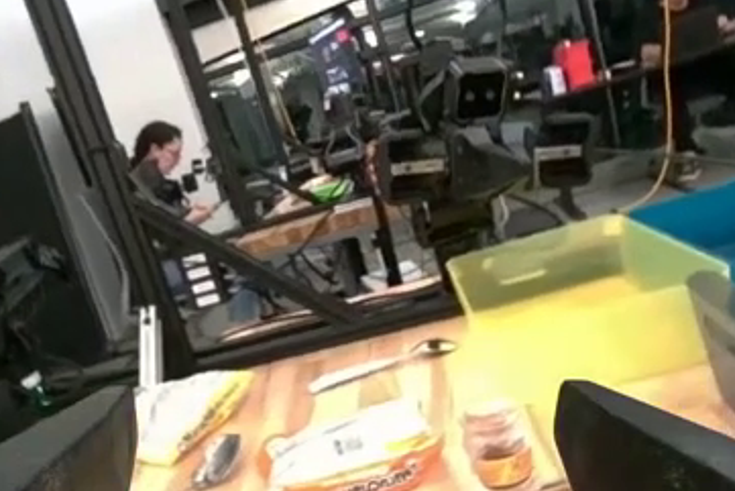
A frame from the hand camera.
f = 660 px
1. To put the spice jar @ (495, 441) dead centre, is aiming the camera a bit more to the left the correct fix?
No.
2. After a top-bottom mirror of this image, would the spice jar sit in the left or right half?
Right.
